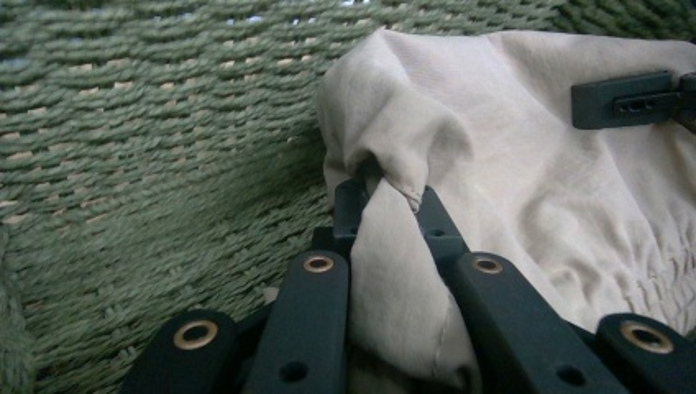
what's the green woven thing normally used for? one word Storage
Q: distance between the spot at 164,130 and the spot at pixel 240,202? 2.0 inches
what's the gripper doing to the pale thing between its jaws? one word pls Grasping
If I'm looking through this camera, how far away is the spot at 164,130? 6.0 inches
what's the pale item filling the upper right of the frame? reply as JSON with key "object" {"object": "cloth"}
